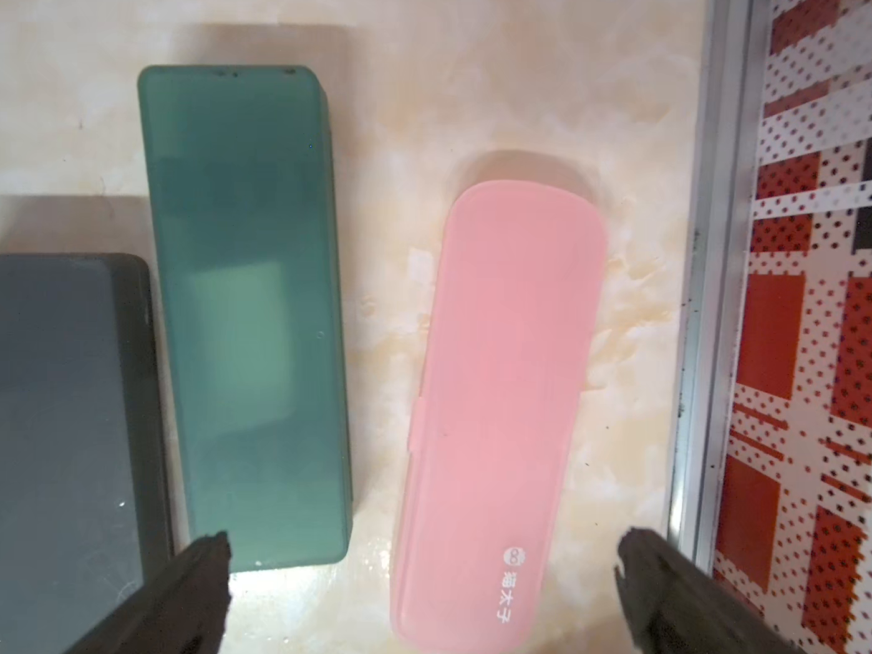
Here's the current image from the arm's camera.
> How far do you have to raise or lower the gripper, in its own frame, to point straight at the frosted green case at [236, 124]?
Up 8.2cm
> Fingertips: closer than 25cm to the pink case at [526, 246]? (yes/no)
Yes
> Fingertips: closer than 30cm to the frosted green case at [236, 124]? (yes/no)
Yes
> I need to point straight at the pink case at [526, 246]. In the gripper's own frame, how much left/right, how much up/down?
Right 4.6cm, up 3.1cm
